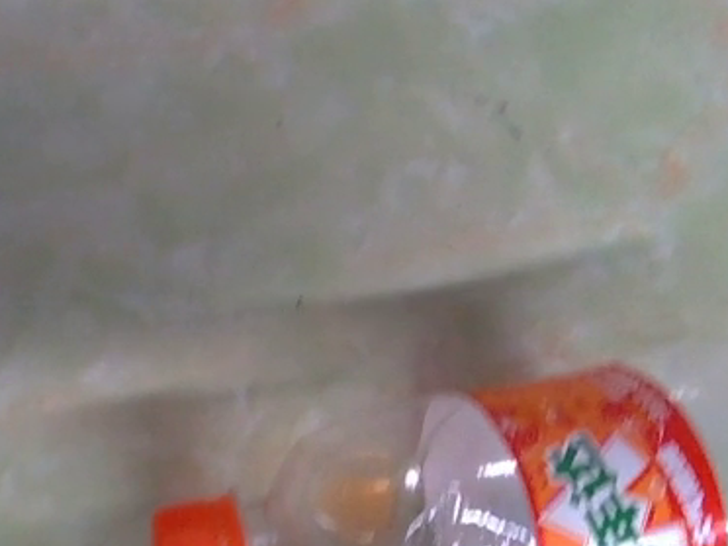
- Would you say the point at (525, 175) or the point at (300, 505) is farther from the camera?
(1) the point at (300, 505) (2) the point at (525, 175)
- 2
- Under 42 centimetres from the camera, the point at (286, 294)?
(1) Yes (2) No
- 1
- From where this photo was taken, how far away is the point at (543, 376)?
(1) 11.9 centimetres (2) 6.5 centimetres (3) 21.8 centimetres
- 3
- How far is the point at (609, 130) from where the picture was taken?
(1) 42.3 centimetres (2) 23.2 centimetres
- 2
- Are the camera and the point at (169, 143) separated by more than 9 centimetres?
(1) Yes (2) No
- 1
